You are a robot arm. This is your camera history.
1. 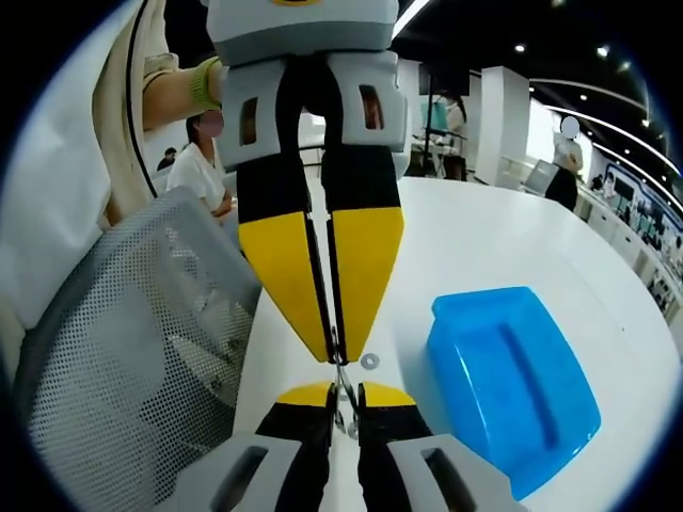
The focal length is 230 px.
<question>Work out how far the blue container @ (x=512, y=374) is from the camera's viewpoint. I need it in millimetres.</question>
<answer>153 mm</answer>
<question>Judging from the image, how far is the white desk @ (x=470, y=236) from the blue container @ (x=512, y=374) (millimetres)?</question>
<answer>270 mm</answer>
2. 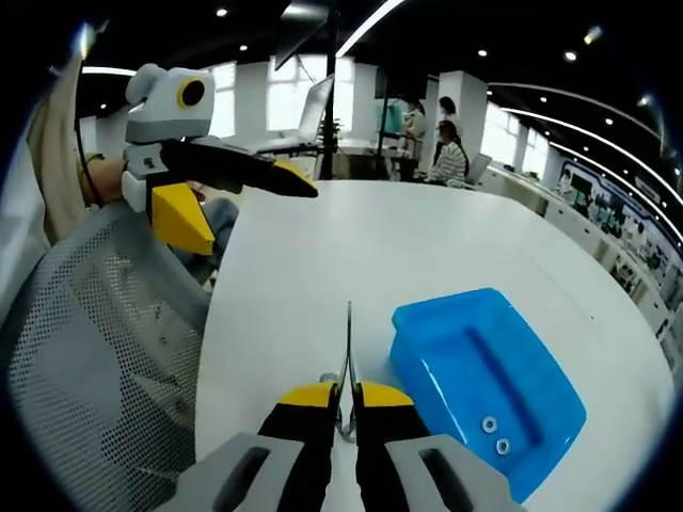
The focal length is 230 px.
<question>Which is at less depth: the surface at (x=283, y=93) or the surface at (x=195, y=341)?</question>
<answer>the surface at (x=195, y=341)</answer>
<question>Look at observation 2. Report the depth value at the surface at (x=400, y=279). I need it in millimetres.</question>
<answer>278 mm</answer>
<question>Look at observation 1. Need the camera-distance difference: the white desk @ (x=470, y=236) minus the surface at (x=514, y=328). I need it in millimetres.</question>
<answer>176 mm</answer>
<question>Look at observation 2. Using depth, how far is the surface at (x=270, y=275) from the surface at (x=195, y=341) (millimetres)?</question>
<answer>120 mm</answer>
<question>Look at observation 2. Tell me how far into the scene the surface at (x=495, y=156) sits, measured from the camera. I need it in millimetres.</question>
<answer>3944 mm</answer>
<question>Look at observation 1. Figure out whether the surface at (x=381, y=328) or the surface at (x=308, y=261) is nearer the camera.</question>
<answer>the surface at (x=308, y=261)</answer>
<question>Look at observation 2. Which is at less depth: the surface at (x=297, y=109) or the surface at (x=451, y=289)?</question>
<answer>the surface at (x=451, y=289)</answer>
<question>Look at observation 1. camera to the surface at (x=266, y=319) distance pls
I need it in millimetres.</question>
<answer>223 mm</answer>
